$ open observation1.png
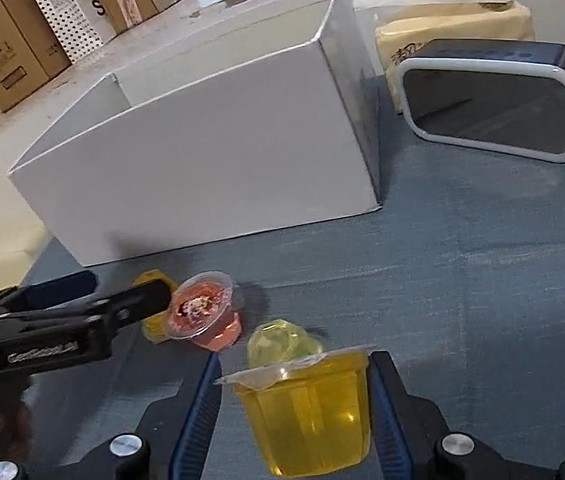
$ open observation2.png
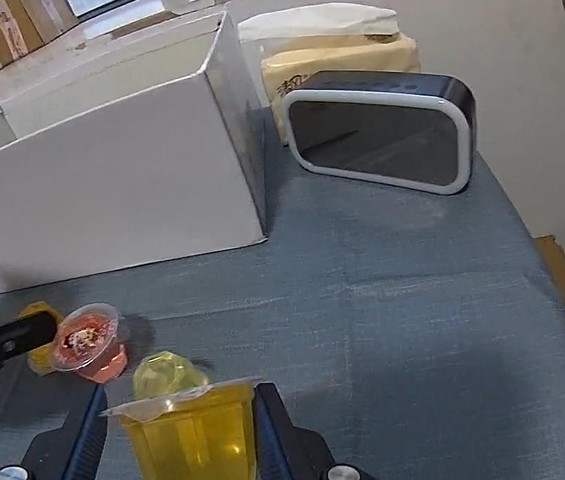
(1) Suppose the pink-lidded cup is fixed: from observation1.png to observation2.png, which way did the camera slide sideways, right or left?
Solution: right
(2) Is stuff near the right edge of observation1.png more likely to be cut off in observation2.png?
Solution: no
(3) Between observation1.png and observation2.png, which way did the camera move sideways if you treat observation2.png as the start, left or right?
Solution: left
